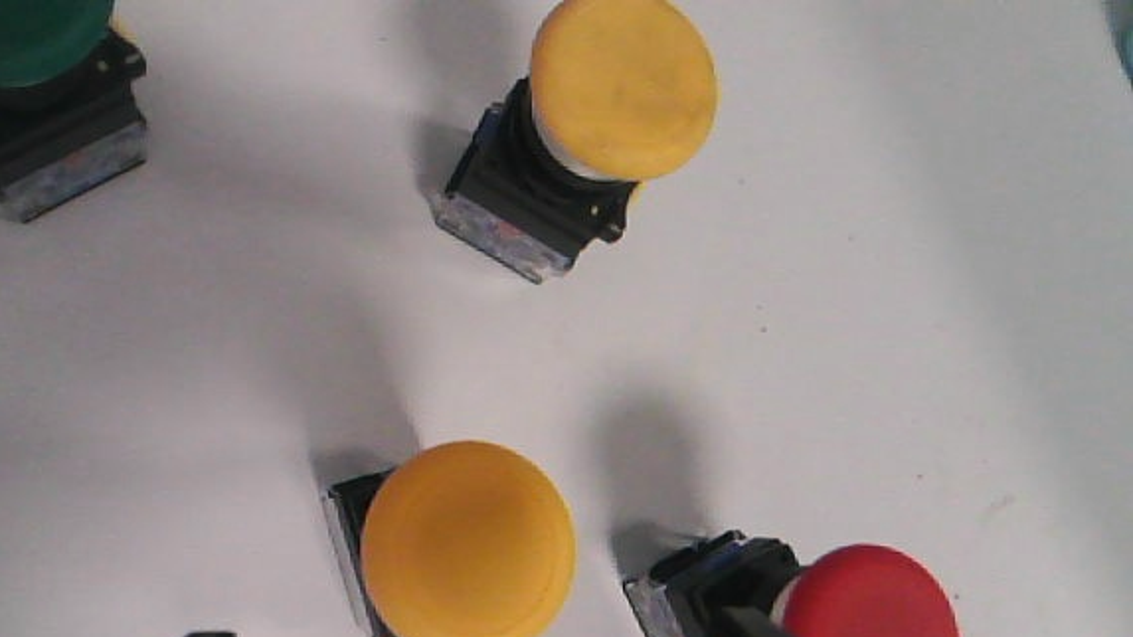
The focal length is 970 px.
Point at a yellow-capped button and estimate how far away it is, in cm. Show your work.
Pixel: (467, 545)
Opposite edges: (362, 550), (574, 550)
Apparent size = 574 − 362 = 212 px
Physical size ≈ 4.1 cm
Depth = focal length × physical size / apparent size = 970 × 4.1 / 212 = 18.8 cm
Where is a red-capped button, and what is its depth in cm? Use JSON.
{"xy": [867, 608], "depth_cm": 20.5}
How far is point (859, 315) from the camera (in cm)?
29.8
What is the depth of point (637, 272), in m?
0.279
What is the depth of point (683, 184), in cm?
28.6
